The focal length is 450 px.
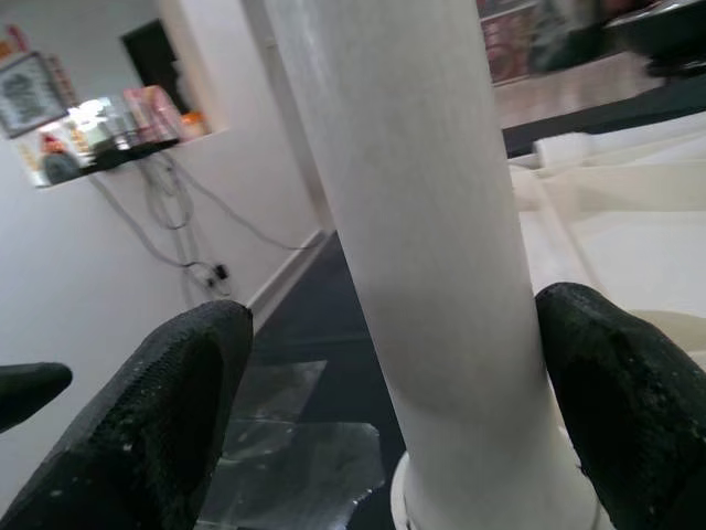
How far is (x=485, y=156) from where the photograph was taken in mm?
78

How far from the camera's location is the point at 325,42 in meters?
0.07

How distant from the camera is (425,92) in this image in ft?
0.24

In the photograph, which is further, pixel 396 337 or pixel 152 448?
pixel 396 337

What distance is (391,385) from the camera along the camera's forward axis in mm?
95

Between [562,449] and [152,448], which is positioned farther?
[562,449]

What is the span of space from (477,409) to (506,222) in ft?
0.12

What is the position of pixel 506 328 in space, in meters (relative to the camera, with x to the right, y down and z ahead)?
(0.028, 0.012, 0.082)

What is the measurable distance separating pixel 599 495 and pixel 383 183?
0.06 m

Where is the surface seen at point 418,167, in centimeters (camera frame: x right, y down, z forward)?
(1.1, -1.6, 7.5)

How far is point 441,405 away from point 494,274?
27mm

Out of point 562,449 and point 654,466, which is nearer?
point 654,466

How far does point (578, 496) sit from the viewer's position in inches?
3.67

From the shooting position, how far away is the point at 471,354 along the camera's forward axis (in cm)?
8.2

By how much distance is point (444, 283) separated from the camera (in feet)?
0.26

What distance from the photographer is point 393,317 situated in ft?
0.28

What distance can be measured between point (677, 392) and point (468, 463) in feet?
0.14

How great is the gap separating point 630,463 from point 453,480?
0.116 ft

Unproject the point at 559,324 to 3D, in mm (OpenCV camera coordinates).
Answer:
(39, 12, 84)

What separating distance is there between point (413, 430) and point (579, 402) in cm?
3.3

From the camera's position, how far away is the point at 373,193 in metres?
0.08
